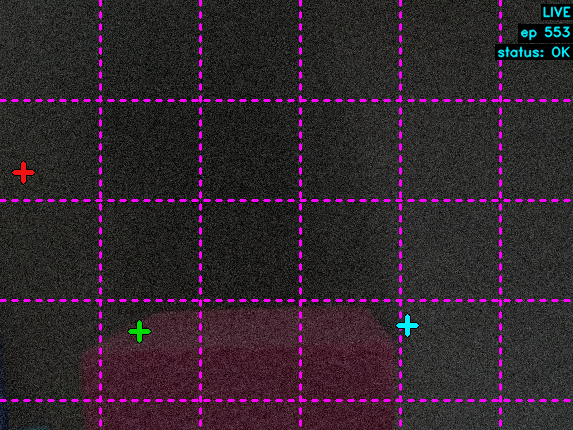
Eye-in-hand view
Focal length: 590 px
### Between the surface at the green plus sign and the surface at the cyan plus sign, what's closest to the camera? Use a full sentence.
In the comparison between the surface at the green plus sign and the surface at the cyan plus sign, the closer to the camera is the surface at the green plus sign.

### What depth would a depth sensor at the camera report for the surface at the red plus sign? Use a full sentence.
The surface at the red plus sign lies at roughly 0.243 meters from the camera.

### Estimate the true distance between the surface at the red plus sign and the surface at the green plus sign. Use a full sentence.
The distance of the surface at the red plus sign from the surface at the green plus sign is about 0.144 meters.

